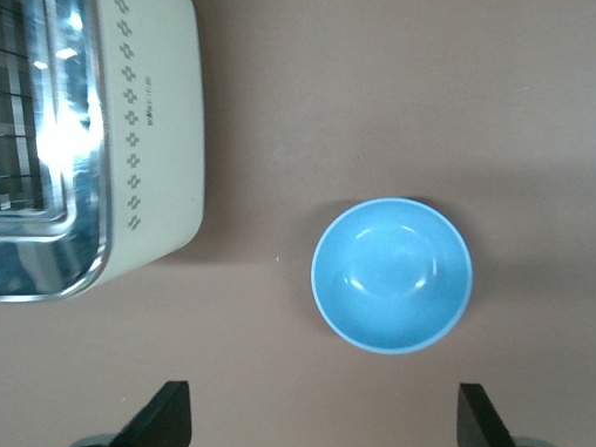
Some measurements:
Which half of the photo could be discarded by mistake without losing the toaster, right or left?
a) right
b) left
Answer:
a) right
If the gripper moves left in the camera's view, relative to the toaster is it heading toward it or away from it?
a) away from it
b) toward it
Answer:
b) toward it
